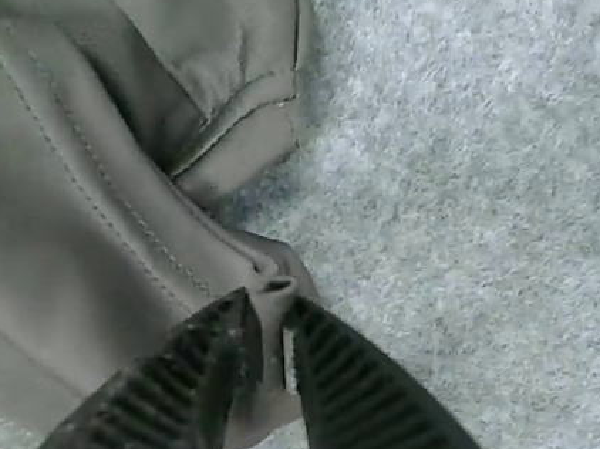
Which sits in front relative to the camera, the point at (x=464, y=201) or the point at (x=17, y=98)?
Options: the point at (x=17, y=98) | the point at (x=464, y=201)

the point at (x=17, y=98)

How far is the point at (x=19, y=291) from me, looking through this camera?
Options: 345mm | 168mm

168mm

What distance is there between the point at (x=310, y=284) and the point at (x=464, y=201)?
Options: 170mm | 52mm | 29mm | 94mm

52mm

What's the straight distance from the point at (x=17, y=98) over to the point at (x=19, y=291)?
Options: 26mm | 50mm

50mm

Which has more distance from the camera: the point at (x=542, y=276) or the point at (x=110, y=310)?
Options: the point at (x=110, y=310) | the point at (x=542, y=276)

the point at (x=542, y=276)

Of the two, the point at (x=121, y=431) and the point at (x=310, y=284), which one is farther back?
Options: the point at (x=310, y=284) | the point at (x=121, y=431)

the point at (x=310, y=284)

